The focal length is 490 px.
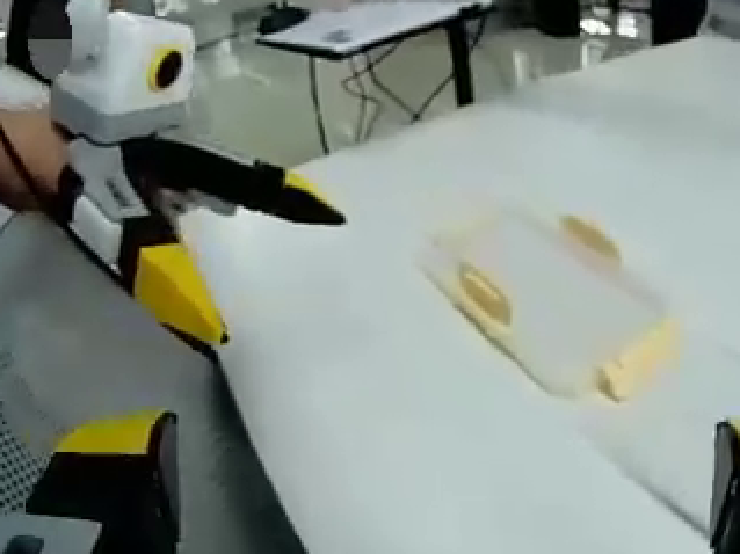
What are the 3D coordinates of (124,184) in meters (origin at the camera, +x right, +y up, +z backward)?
(-0.126, 0.042, -0.224)

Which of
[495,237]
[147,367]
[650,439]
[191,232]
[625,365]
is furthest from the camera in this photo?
[191,232]

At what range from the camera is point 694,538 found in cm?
16.8

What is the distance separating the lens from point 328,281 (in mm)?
400

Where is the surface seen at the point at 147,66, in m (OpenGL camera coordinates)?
(-0.122, 0.106, -0.224)

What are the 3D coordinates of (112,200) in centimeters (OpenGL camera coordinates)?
(-12.5, 3.2, -21.2)

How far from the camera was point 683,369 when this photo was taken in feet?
0.808

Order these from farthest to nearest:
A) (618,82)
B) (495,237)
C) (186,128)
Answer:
(618,82), (495,237), (186,128)

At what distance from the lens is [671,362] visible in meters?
0.253

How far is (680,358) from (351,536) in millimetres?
214

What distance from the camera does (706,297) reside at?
283 millimetres

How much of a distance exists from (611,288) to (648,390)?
3.69 inches

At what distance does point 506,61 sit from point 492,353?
13.425ft

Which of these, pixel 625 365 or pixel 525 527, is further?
pixel 625 365

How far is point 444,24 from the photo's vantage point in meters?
0.594

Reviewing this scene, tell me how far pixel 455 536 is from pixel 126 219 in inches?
8.34

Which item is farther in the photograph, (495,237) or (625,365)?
(495,237)

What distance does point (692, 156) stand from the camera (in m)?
0.438

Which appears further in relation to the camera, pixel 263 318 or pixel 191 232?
pixel 191 232

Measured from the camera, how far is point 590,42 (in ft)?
12.846

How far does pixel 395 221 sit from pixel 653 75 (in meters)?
0.589

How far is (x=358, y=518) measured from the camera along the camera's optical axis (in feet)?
0.752

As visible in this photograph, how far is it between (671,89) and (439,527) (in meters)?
0.719
